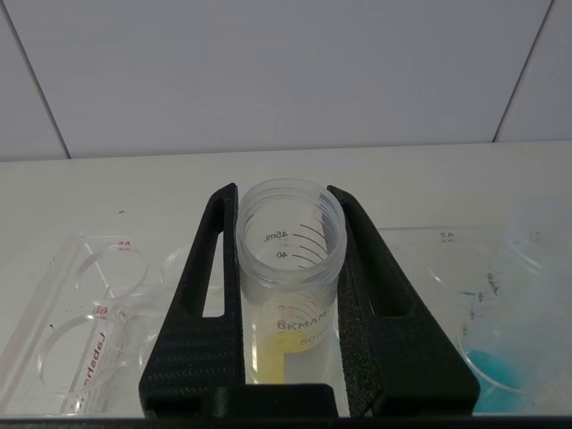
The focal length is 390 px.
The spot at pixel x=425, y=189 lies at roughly 31.9cm from the camera.
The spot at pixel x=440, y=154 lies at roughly 35.7cm from the camera.
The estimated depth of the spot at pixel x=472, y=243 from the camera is 27.6cm.
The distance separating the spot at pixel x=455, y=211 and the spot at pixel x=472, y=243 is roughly 3.4cm.
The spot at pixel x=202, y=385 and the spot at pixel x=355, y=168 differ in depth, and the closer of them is the spot at pixel x=202, y=385.
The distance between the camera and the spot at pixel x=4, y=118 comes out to 32.5cm.
